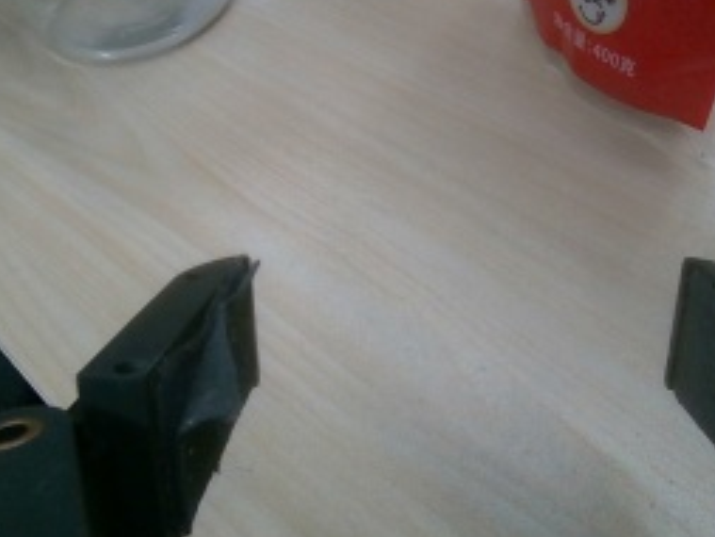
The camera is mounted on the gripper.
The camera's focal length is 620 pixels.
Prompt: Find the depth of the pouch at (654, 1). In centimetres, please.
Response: Its depth is about 13.9 centimetres.

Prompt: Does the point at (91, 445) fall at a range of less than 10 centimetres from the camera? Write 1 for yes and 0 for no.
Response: 1

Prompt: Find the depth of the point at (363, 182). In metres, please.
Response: It's about 0.182 metres away.

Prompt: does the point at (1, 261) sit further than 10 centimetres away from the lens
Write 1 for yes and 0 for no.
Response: 1

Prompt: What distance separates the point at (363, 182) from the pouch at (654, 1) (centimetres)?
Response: They're about 9.0 centimetres apart.

